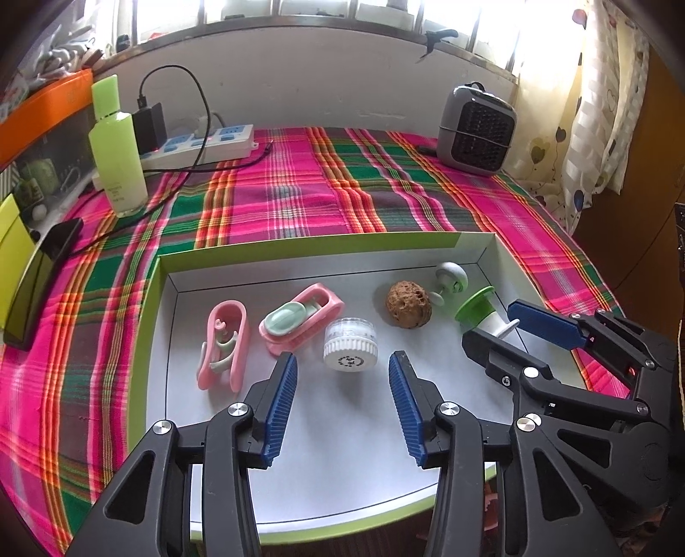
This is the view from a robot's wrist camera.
Looking at this photo, what's the depth of pixel column 337, row 201? Round it. Answer: 0.23m.
Which is further into the scene, pixel column 326, row 273 or pixel column 457, row 171? Answer: Pixel column 457, row 171.
depth of pixel column 420, row 153
Round it. Answer: 0.36m.
Tell me how far into the scene pixel column 173, row 184 sits, measured from the camera. Round it. Answer: 0.24m.
Can you see whether pixel column 137, row 167 or pixel column 239, row 413 is farther from the camera? Answer: Pixel column 137, row 167.
Say how far pixel column 420, row 153 is from pixel column 326, row 273. Round it. Answer: 0.31m.
How far is pixel column 239, row 413 located from pixel column 337, row 201? Round it. Answer: 0.20m.
